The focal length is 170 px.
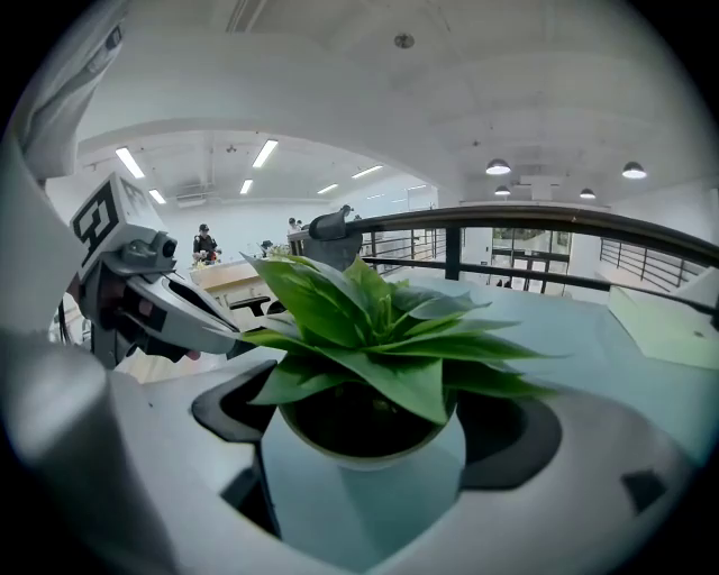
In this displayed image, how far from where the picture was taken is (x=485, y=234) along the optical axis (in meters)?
6.31

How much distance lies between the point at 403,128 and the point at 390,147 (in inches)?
26.16

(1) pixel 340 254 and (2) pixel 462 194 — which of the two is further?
(2) pixel 462 194

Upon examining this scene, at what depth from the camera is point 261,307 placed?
1005mm

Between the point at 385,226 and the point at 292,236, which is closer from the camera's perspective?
the point at 385,226

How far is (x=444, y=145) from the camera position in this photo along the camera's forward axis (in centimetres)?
353.6

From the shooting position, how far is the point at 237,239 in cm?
521.4

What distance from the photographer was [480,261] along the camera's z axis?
6.68m

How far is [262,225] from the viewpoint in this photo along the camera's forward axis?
5.75m

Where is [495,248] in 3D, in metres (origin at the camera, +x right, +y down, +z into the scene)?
(5.665, -1.513, 6.238)

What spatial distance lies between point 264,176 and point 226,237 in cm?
250.3

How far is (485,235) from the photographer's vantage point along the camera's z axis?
6.33 m

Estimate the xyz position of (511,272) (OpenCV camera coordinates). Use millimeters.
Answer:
(562, -43, 533)

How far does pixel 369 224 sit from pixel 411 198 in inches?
201.20

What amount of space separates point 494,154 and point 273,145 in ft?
18.81

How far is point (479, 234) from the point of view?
21.205ft

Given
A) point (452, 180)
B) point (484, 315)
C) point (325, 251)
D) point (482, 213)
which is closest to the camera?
point (484, 315)
